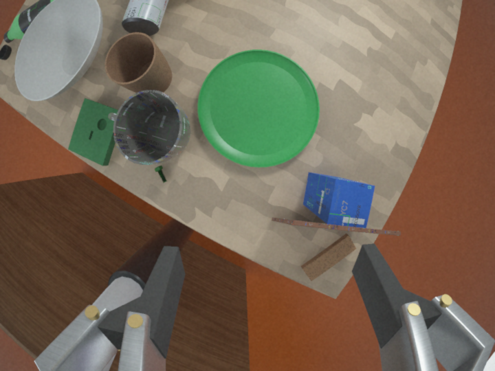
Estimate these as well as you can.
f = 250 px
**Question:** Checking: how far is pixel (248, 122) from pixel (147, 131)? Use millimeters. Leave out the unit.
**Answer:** 165

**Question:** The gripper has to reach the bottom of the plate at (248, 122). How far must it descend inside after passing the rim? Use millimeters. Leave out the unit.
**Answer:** 11

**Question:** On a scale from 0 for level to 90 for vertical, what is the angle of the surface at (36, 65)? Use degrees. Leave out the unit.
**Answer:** 50

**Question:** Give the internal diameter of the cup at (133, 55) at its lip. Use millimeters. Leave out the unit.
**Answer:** 71

